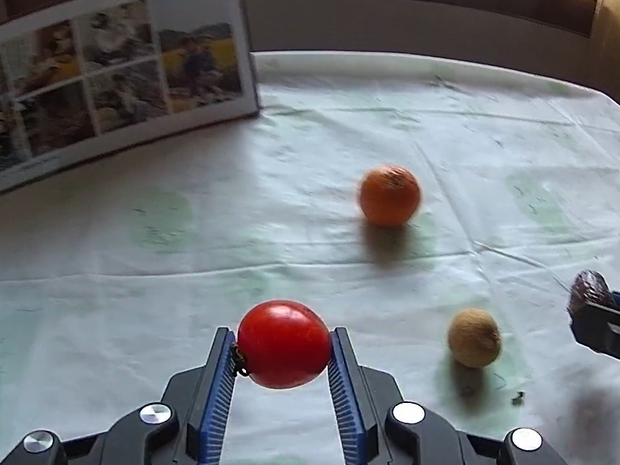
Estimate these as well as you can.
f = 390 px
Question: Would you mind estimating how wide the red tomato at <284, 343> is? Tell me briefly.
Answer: The red tomato at <284, 343> has a width of 0.025 m.

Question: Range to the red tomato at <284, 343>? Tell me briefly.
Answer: The range from the camera to the red tomato at <284, 343> is 0.105 m.

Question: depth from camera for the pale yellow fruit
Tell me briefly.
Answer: The pale yellow fruit appears at a camera distance of 0.153 m.

